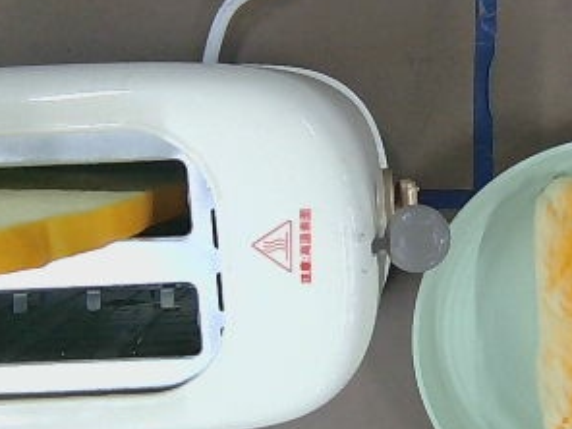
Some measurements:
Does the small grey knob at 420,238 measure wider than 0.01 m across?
yes
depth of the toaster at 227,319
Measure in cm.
29.9 cm
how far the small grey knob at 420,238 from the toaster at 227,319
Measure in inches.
2.8 in
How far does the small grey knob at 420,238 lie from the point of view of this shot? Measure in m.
0.313 m
